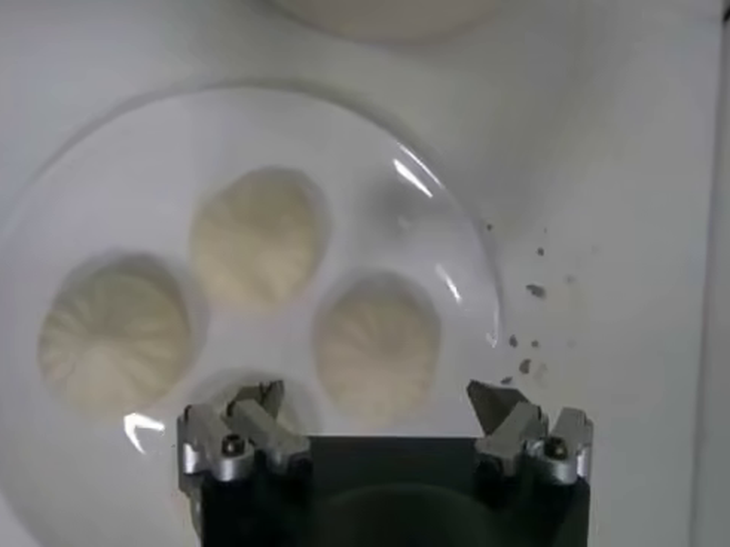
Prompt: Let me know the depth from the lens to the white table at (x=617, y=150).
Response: 38.7 cm

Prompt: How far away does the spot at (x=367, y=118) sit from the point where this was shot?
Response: 34.8 cm

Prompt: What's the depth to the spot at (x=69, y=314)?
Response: 28.6 cm

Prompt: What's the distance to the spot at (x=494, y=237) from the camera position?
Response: 35.7 cm

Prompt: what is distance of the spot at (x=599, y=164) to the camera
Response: 38.2 cm

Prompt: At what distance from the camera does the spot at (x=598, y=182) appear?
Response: 38.1 cm

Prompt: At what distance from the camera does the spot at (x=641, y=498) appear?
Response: 36.1 cm

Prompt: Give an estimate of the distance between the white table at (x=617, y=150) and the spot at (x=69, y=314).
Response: 40.4 cm

